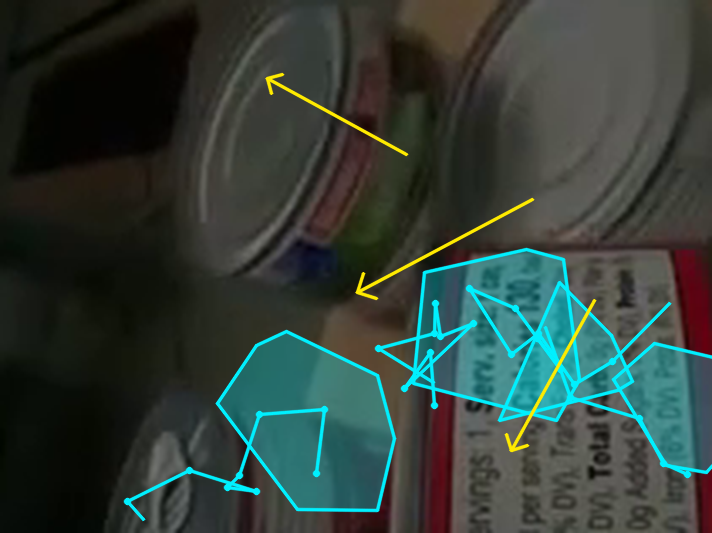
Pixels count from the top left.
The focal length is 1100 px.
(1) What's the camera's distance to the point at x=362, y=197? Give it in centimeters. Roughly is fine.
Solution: The z-distance from the camera to the point at x=362, y=197 is 28 centimeters.
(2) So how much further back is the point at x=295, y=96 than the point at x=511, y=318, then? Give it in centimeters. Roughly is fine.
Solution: The front-to-back separation from the point at x=511, y=318 back to the point at x=295, y=96 is 20 centimeters.
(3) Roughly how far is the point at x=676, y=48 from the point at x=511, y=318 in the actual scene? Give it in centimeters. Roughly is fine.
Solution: The Euclidean distance from the point at x=676, y=48 to the point at x=511, y=318 measures 14 centimeters.
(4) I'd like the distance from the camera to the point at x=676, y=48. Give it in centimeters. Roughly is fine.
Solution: The depth of the point at x=676, y=48 is 22 centimeters.
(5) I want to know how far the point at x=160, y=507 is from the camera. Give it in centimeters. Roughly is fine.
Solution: The point at x=160, y=507 sits 28 centimeters from the camera.
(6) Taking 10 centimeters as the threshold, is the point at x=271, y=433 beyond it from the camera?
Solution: yes
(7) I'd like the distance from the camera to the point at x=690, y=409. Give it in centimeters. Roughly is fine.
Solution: In camera coordinates, the point at x=690, y=409 has a depth of 9 centimeters.
